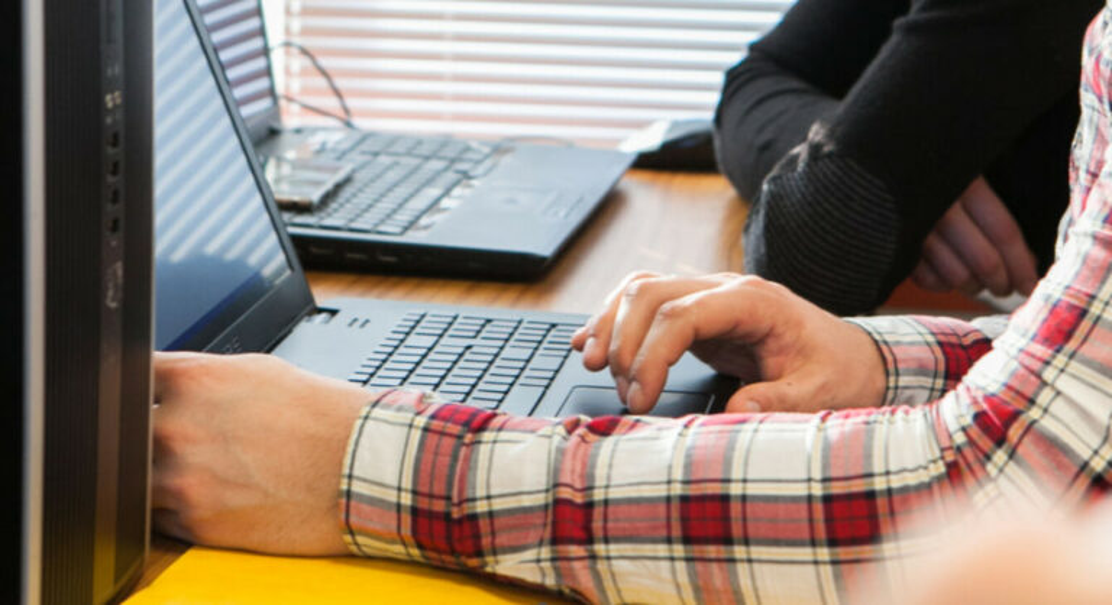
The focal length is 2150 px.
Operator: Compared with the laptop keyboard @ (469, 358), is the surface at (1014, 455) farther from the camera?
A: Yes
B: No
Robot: B
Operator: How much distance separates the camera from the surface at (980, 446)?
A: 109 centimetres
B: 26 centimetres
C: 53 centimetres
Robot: A
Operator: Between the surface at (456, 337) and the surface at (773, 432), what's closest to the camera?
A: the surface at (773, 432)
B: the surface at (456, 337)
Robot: A
